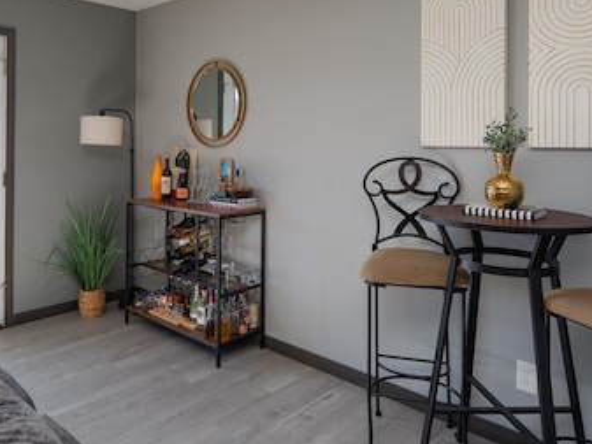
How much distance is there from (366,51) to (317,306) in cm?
148

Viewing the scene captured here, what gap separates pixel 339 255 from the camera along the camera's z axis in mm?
3057

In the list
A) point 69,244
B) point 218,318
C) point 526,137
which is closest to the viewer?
point 526,137

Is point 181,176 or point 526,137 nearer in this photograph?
point 526,137

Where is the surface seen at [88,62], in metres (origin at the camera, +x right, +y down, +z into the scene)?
(-1.61, -1.24, 3.87)

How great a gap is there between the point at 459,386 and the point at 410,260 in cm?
79

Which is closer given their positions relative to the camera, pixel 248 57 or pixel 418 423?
pixel 418 423

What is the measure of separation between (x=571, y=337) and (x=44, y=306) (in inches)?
133

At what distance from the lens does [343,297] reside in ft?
10.1

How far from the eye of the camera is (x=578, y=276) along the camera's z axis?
229cm

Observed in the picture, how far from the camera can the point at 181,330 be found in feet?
11.3

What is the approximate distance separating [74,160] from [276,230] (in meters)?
1.74

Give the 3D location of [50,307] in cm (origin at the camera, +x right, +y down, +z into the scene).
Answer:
(-186, 64, 389)

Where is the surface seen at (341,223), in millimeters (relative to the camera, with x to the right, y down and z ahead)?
(246, 2, 3021)

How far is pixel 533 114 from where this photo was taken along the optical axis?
2301mm

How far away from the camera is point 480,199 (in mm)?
2520

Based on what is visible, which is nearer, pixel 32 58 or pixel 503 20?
pixel 503 20

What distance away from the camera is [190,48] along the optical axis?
376 cm

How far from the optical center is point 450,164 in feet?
8.51

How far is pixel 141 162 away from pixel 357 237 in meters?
2.18

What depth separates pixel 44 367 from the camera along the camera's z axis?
3061 millimetres

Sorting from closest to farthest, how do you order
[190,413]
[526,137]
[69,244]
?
[526,137] → [190,413] → [69,244]

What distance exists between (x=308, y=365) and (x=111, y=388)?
1136 mm
